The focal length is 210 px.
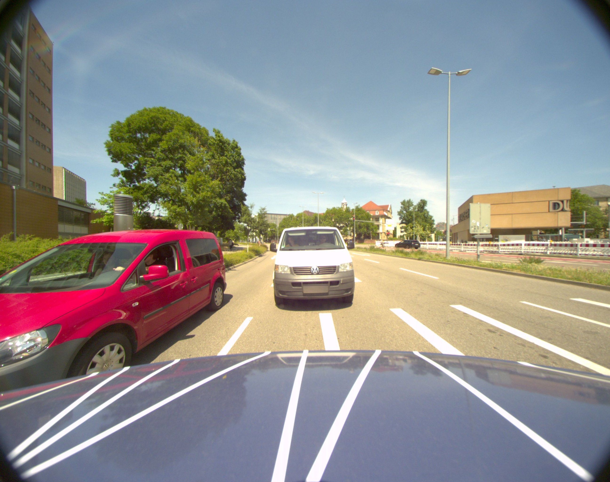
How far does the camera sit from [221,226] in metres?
34.3

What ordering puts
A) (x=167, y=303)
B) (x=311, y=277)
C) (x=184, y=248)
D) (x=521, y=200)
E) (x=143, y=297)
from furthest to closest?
(x=521, y=200)
(x=311, y=277)
(x=184, y=248)
(x=167, y=303)
(x=143, y=297)

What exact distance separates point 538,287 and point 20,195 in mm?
28054

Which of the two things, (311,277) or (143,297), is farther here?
(311,277)

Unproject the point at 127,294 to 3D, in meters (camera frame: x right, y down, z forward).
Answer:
(-2.16, 0.62, 2.58)

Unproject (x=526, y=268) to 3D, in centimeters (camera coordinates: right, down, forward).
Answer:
(854, 96, 832)

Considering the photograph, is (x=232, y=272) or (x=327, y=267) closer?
(x=327, y=267)

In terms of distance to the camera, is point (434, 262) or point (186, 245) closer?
point (186, 245)

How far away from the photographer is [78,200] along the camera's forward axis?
47.5m

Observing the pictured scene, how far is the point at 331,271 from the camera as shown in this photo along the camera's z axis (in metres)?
4.48

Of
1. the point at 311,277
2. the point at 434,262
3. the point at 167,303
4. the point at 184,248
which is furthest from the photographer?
the point at 434,262

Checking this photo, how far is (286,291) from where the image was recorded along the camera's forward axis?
14.2 feet

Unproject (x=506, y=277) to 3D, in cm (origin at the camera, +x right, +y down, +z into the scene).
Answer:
(779, 132, 832)

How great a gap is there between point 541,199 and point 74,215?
51992 mm

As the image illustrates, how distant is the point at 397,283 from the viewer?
8048 mm

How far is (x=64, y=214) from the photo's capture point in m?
19.4

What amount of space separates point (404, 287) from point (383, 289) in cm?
85

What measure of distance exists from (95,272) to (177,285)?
1.40 m

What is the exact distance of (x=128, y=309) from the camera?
99.2 inches

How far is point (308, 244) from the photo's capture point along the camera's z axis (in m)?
7.38

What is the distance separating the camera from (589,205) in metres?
75.7

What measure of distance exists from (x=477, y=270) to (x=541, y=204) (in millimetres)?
27814

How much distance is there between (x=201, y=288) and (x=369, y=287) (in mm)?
5392
